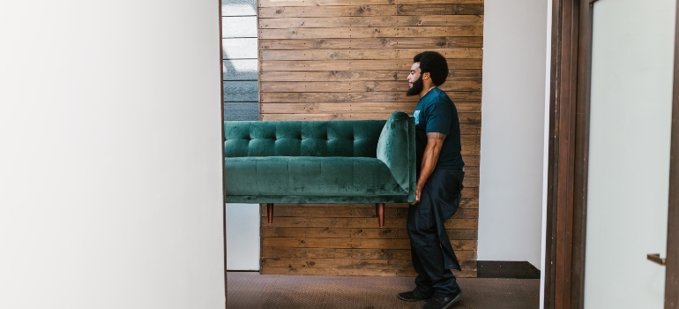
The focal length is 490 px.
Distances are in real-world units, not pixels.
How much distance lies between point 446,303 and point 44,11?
2601mm

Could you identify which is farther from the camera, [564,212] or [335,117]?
[335,117]

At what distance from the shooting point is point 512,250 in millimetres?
3617

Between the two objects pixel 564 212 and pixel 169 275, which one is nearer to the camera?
pixel 169 275

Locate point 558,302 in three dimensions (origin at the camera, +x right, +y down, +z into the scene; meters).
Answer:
(0.89, 0.60, 1.99)

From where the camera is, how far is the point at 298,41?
3584 millimetres

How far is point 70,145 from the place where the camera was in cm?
92

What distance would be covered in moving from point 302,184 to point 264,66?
1.26 m

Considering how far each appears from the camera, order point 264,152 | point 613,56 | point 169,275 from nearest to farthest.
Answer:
1. point 169,275
2. point 613,56
3. point 264,152

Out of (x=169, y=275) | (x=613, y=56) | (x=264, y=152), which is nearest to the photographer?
(x=169, y=275)

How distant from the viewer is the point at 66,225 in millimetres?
913

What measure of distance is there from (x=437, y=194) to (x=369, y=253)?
36.4 inches

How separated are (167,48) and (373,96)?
93.3 inches

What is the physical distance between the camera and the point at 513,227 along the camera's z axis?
11.8 ft

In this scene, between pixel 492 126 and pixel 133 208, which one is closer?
pixel 133 208

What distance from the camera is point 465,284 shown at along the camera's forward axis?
3.46m

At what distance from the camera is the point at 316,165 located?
2.70m

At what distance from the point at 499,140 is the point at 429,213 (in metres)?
0.96

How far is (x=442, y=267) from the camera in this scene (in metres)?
2.97

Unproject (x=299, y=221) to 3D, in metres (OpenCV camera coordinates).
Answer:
(-0.30, 0.50, 3.65)

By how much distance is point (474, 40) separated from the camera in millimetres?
3516

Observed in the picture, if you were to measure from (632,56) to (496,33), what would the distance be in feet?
6.43

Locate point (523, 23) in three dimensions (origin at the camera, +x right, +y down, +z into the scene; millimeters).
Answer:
(1313, -935, 3496)
